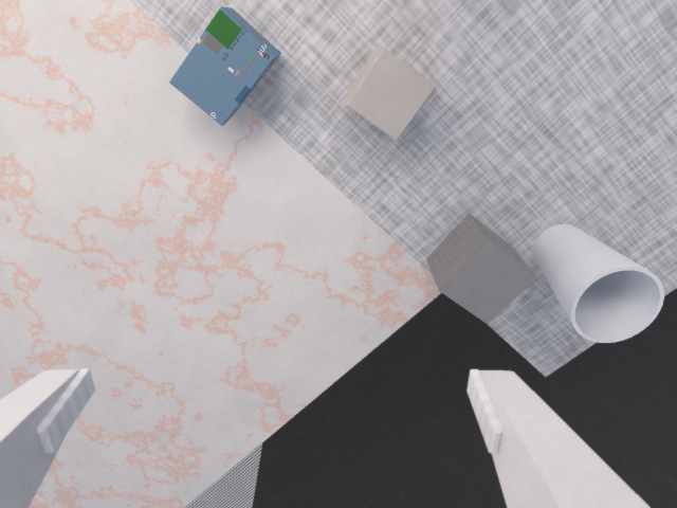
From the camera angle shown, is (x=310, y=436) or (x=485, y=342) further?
(x=310, y=436)

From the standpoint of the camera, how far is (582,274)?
35.8 cm

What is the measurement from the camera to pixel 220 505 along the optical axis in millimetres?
1563

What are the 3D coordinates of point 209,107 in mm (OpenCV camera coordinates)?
(-95, -108, 346)

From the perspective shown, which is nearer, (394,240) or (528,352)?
(394,240)

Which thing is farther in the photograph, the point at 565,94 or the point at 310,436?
the point at 310,436

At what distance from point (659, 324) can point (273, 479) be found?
2.955 ft

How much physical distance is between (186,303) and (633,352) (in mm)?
585

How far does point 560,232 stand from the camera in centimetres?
42.3

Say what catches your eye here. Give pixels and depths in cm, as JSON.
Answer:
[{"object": "block", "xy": [387, 92], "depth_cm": 33.8}, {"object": "cup", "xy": [609, 296], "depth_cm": 40.2}, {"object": "box", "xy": [224, 65], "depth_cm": 33.3}, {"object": "cube", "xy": [478, 269], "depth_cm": 39.1}]

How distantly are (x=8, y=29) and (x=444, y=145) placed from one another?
0.357 meters

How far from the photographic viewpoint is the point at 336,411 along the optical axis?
1114mm

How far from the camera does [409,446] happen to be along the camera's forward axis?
0.852 meters

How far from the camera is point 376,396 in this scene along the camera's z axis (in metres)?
1.031

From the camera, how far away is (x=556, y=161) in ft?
1.349

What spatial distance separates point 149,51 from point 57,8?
7.0cm

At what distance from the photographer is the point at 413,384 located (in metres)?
0.957

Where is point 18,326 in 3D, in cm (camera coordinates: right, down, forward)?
(-33.0, 7.5, 48.2)
